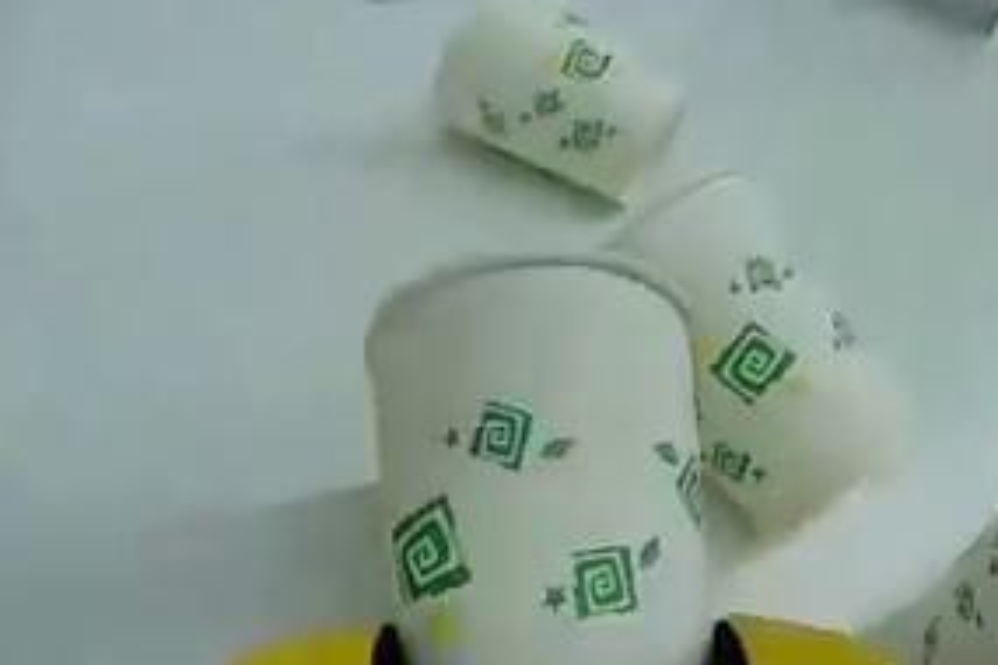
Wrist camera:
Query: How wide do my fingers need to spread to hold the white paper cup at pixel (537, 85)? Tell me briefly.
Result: The white paper cup at pixel (537, 85) is approximately 5.5 cm in width.
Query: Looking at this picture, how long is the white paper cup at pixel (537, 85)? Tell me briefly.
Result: The estimate for the length of the white paper cup at pixel (537, 85) is 9.0 cm.
